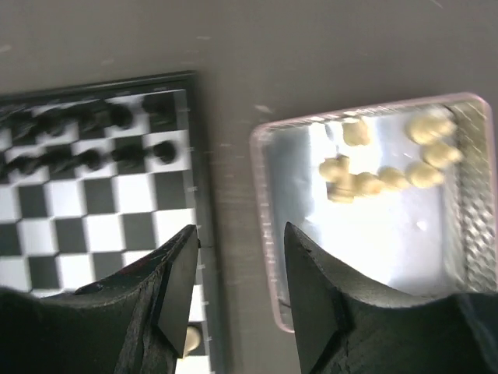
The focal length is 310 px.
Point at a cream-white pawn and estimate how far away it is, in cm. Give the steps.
Pixel: (422, 175)
Edge pixels: (407, 168), (439, 184)
Apparent size = √((439 - 407)² + (184 - 168)²) = 36 px
Real size ≈ 3.0 cm
Depth = focal length · real size / apparent size = 310 · 3.0 / 36 = 25.8 cm
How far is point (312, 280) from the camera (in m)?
0.090
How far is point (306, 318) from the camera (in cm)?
9.7
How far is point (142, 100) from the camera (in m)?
0.271
